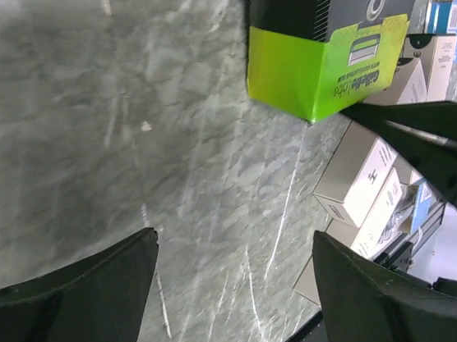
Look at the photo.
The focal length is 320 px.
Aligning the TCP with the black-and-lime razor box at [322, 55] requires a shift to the right.
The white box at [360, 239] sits 219 mm from the gripper's fingertips.
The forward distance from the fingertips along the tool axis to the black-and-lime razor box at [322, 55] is 80 mm.
